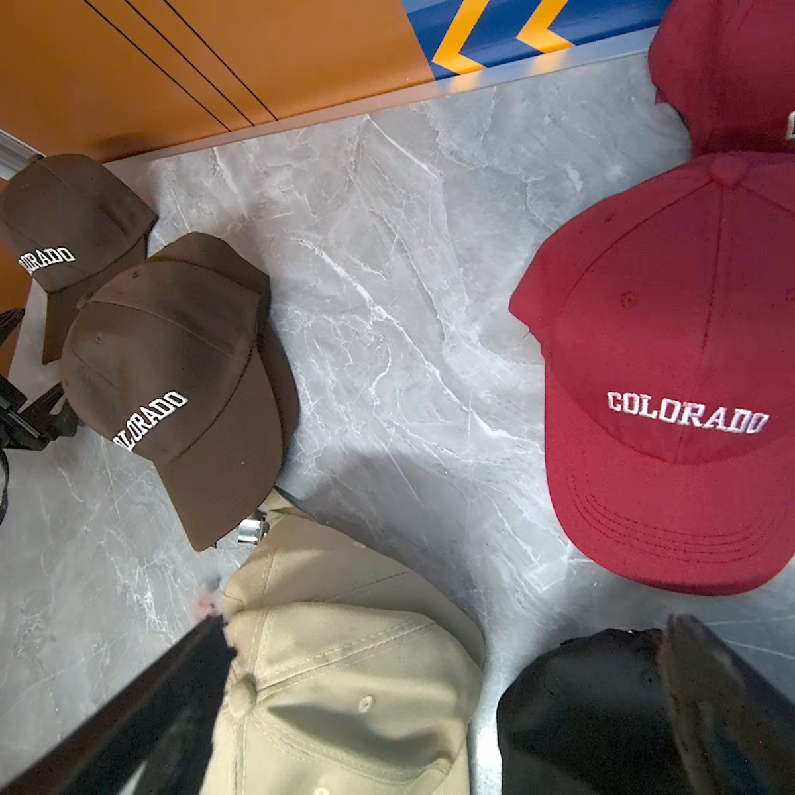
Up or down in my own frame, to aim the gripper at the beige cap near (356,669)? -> Down
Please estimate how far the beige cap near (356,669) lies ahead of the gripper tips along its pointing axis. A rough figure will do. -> 9 centimetres
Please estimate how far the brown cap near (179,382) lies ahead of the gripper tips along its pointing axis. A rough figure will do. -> 27 centimetres
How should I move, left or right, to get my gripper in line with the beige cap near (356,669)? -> Left
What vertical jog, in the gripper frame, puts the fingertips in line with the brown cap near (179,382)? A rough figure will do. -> Down: 7 centimetres
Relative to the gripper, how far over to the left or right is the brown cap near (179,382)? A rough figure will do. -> Left: 22 centimetres
